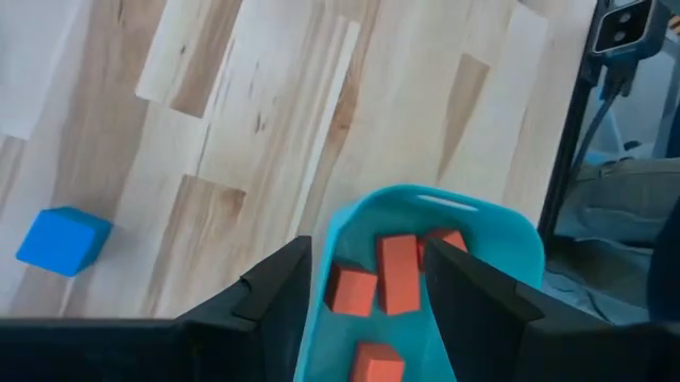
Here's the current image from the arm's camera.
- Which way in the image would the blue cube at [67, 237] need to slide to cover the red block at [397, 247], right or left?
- right
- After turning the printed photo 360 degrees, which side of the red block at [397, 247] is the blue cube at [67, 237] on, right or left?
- left
